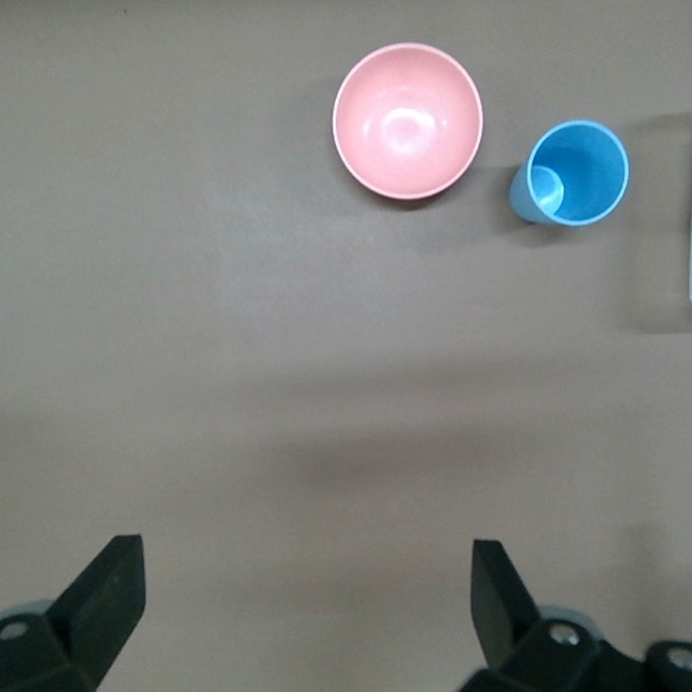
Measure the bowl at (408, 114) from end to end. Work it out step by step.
True span ~ 13.4 cm
Endpoints: (407, 43), (407, 198)
Apparent span = 198 - 43 = 155 px
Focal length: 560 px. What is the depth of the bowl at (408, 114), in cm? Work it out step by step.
Depth = focal length * true span / apparent span = 560 * 13.4 / 155 = 48.4 cm
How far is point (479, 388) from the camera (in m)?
0.576
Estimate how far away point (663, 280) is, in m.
0.562
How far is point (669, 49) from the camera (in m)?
0.537
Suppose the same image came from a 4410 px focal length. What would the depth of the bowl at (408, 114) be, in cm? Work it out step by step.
Depth = focal length * true span / apparent span = 4410 * 13.4 / 155 = 381.3 cm
